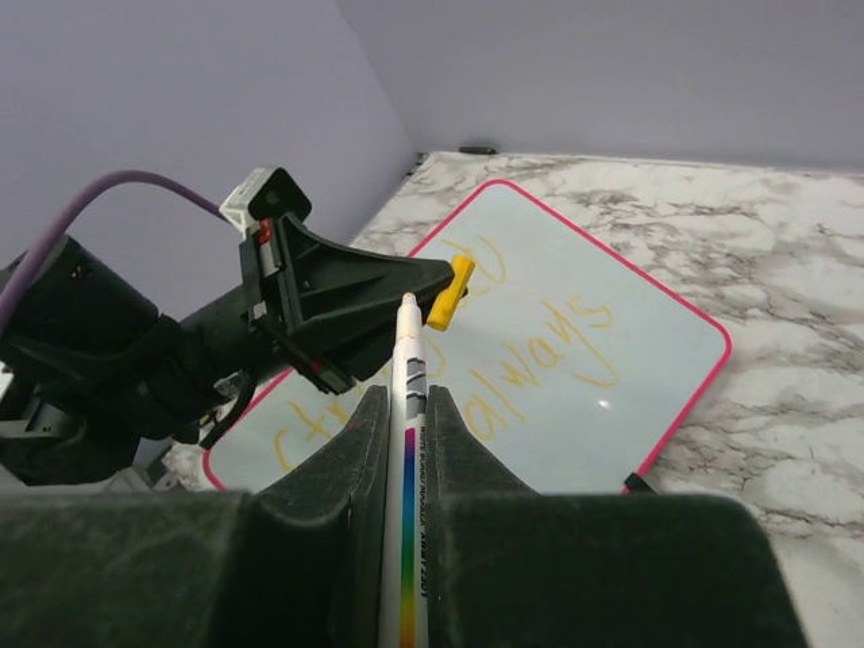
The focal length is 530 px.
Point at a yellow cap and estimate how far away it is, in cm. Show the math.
Pixel: (446, 304)
Edges: (436, 328), (466, 257)
Size in the image = sqrt((466 - 436)^2 + (328 - 257)^2) = 77 px
True size: about 4.0 cm
Depth = focal length * true size / size in the image = 530 * 4.0 / 77 = 27.5 cm
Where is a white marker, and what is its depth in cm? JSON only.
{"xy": [400, 617], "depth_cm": 9.0}
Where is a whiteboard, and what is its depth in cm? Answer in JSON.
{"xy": [574, 363], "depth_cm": 48.9}
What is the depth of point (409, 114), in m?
0.979
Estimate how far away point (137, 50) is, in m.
0.674
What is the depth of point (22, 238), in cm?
63.5
